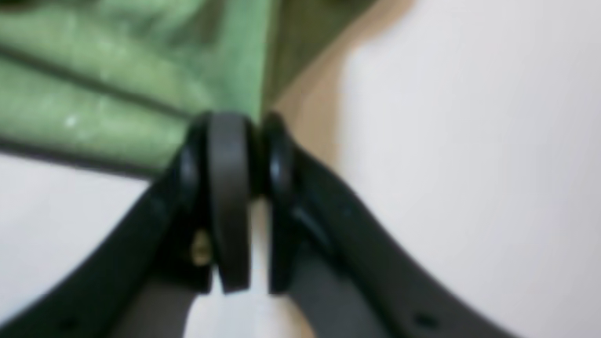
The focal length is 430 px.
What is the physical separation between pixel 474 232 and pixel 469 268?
0.01 meters

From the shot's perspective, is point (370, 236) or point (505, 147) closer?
point (370, 236)

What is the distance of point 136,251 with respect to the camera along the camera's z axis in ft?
0.23

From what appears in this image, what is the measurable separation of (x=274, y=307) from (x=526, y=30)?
0.11 metres

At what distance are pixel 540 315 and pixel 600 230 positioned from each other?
0.108ft

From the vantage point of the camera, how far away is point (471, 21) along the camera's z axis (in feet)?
0.42

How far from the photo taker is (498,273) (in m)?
0.14

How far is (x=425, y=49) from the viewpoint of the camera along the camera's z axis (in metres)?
0.13

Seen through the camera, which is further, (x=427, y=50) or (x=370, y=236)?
(x=427, y=50)

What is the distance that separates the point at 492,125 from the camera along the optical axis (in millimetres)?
134

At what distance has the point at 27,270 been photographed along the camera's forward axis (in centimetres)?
12.5

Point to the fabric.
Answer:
(62, 49)

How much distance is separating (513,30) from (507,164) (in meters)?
0.04

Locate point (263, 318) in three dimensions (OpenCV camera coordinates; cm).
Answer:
(-1.2, 4.8, 13.7)

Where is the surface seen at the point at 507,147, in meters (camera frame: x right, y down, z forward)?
(0.061, -0.006, 0.136)

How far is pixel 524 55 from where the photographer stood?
13.0cm

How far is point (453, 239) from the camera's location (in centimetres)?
14.0
